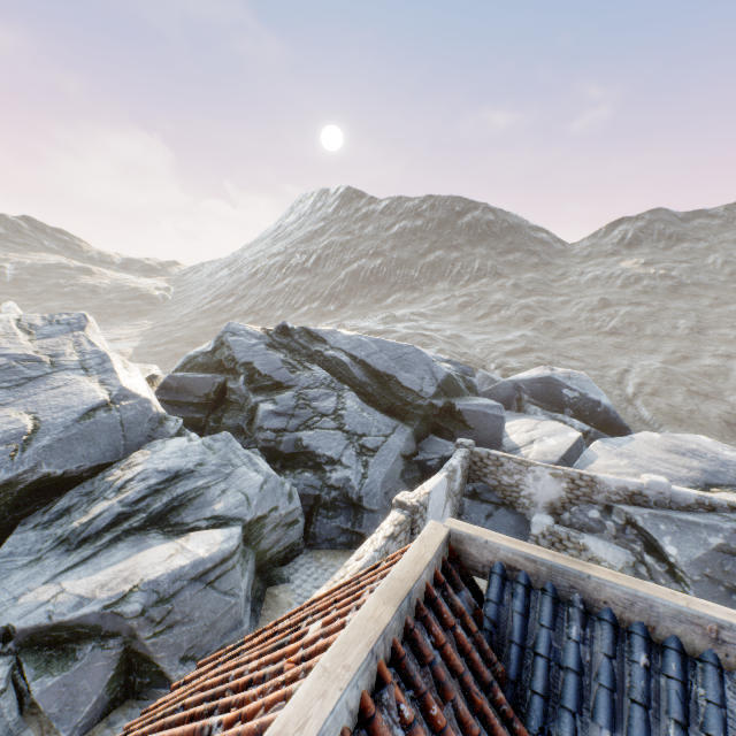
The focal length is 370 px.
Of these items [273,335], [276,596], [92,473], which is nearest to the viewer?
[276,596]

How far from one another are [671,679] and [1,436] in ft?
46.1

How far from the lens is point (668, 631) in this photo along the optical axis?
2.46m

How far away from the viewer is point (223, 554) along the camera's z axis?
848 cm

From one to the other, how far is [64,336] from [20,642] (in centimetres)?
1146

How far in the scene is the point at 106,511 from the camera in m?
9.51

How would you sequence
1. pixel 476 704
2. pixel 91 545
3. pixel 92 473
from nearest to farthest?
pixel 476 704 < pixel 91 545 < pixel 92 473

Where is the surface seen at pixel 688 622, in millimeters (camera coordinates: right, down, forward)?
(2103, 1672, 2416)

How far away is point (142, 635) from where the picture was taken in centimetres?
723

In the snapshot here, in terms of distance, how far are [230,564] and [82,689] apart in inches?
119

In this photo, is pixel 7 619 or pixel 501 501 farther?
pixel 501 501

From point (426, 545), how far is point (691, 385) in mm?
47884

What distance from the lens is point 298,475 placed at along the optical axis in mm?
13305

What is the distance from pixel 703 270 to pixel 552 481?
85.5 meters

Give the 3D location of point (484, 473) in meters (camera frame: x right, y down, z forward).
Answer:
(4.64, 4.19, 14.64)

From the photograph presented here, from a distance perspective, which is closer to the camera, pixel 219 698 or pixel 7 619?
pixel 219 698

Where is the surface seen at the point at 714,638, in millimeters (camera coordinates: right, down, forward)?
(2216, 1731, 2352)

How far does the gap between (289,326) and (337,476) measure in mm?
9354

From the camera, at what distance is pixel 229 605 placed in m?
8.35

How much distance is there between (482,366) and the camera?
1598 inches

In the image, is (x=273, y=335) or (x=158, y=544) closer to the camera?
(x=158, y=544)

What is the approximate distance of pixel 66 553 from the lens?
8.74 metres

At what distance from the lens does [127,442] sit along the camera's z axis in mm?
11977
